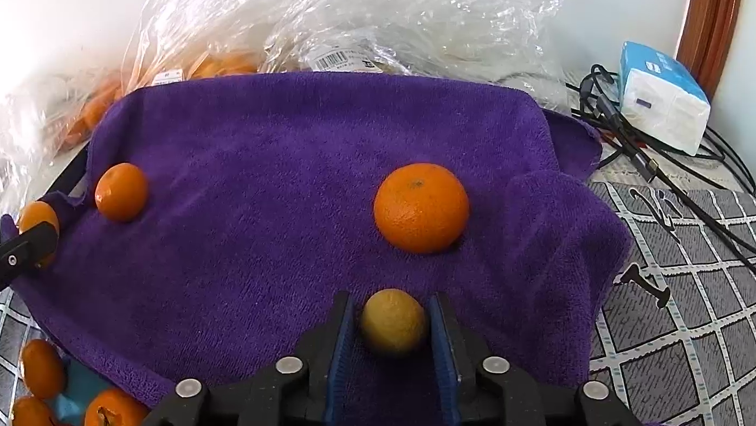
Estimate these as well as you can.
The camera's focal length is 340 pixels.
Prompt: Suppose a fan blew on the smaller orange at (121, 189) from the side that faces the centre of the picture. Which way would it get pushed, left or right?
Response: left

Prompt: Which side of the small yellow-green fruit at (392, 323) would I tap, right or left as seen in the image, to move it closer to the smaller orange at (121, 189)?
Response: right

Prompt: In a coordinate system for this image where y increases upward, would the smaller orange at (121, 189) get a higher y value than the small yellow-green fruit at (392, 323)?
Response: yes

